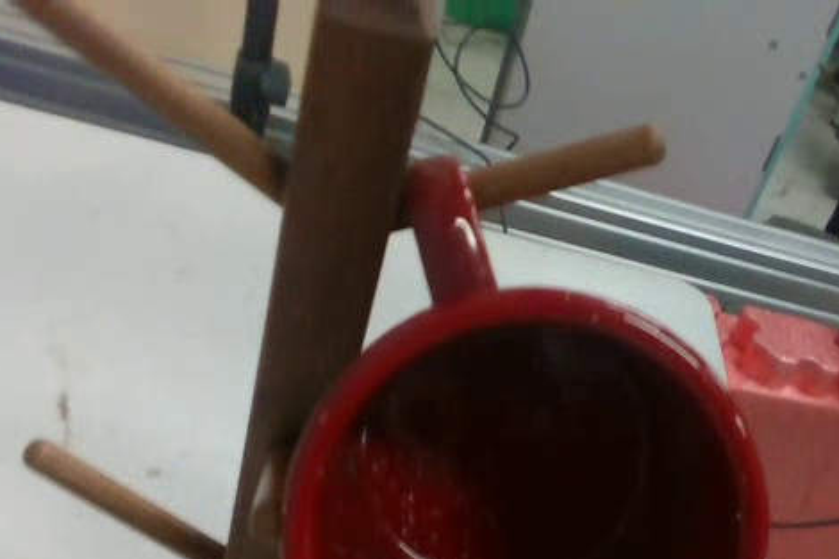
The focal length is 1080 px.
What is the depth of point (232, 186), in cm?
74.2
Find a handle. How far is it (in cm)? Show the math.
Pixel: (440, 200)
Edge pixels: (417, 237), (479, 220)
Size in pixels = √((479 − 417)² + (237 − 220)²) = 64 px
Actual size ≈ 1.4 cm
Distance from the camera = focal length × actual size ÷ size in pixels = 1080 × 1.4 ÷ 64 = 23.6 cm
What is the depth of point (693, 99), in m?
1.174
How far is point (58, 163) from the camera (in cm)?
70.2
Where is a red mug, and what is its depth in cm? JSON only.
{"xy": [531, 445], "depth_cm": 29.4}
